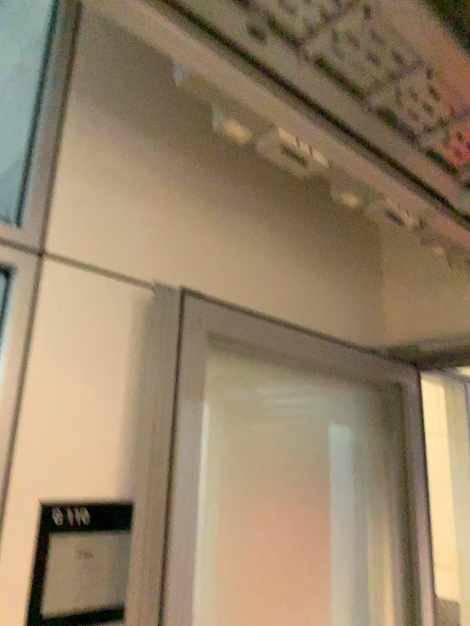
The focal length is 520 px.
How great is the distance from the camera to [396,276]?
1.73 m

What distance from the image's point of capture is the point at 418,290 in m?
1.66

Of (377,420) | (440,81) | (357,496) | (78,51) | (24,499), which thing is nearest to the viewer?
(440,81)

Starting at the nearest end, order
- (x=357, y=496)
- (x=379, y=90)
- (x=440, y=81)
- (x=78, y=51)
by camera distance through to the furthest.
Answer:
(x=440, y=81)
(x=379, y=90)
(x=78, y=51)
(x=357, y=496)

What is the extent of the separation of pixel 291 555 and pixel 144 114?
1111 millimetres

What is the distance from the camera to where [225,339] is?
123 centimetres

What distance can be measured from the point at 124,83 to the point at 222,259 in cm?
46

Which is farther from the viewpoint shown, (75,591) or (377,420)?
(377,420)

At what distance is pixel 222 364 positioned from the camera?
4.09 feet

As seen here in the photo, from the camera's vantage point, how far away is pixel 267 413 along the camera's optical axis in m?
1.31

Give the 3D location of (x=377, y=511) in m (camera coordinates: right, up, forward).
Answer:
(0.41, -0.59, 1.51)

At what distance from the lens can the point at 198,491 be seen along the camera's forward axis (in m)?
1.11

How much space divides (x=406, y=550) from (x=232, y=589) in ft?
2.04

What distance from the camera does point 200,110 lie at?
1.33 metres

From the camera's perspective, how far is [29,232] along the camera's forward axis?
96cm

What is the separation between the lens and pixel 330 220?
5.45 feet

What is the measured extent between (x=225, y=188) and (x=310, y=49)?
0.64m

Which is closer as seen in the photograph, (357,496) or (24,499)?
(24,499)

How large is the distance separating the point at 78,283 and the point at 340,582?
103 centimetres

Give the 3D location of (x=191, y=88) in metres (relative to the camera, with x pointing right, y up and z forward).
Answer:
(-0.08, 0.43, 1.03)

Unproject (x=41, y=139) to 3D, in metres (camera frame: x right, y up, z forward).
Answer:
(-0.38, 0.33, 1.02)

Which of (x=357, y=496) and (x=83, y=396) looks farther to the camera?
(x=357, y=496)

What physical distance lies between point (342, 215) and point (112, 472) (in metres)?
1.12
